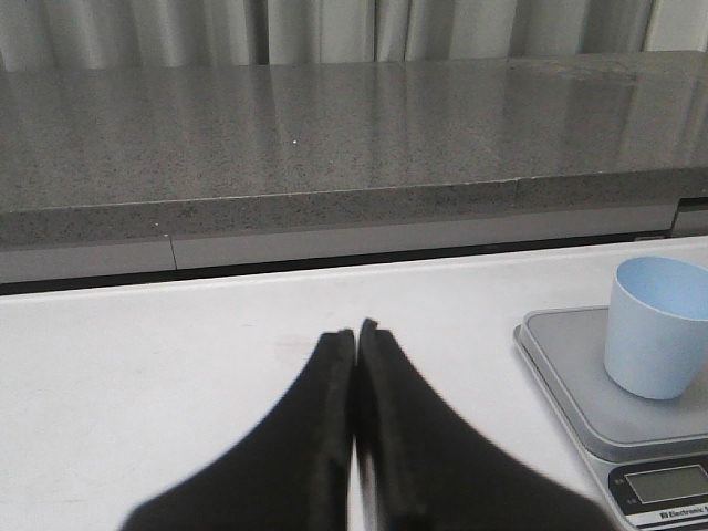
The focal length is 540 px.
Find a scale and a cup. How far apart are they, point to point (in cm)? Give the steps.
Scale: pixel (643, 447), depth ≈ 35.8 cm
Cup: pixel (657, 321), depth ≈ 35.3 cm
Offset in the image plane ≈ 8.3 cm
Depth offset = 35.8 - 35.3 = 0.5 cm
Straight-line distance = √(offset in the image plane² + depth offset²) = √(8.3² + 0.5²) = 8.3 cm
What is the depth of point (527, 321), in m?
0.469
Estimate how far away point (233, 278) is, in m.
0.591
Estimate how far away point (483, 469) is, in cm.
6.9
